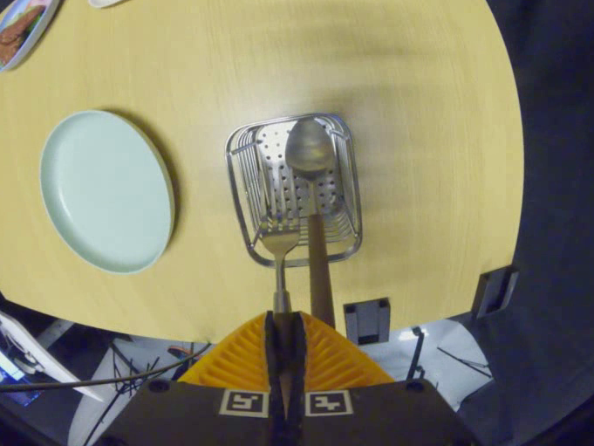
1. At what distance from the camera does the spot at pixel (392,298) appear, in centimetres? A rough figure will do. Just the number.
31
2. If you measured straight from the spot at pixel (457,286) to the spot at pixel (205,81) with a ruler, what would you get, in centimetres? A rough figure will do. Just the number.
39
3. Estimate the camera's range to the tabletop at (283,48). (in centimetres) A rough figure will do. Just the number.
21
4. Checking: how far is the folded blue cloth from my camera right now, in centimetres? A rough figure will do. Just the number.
no folded blue cloth in view
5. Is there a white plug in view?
nope
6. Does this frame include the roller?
nope
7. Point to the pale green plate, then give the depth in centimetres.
(106,192), 26 centimeters
